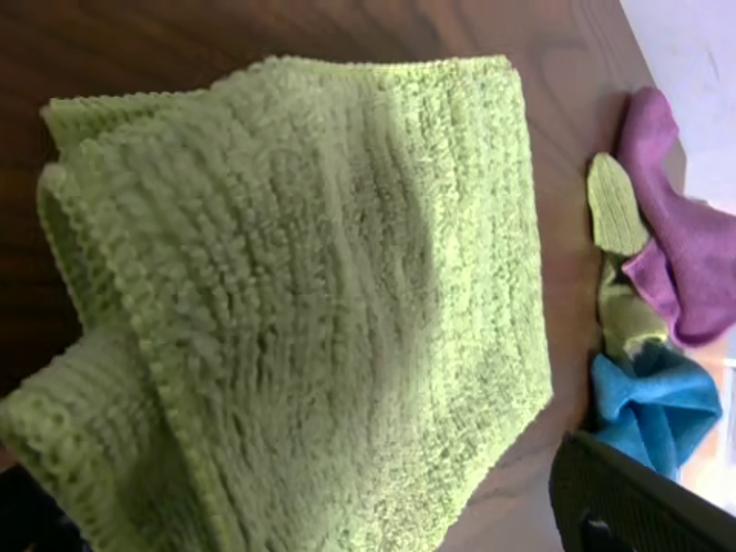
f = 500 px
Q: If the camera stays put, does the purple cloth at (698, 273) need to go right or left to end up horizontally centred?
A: left
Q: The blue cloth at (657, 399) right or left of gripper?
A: right
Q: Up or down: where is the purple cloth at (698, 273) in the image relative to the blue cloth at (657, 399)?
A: up
